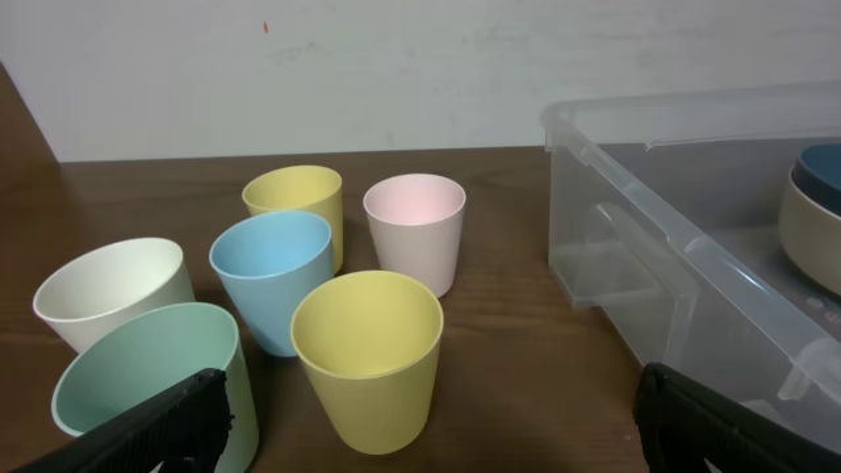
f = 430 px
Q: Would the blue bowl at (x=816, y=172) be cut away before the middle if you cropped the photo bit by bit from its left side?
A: no
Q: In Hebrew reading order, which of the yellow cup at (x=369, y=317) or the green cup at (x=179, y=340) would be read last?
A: the green cup
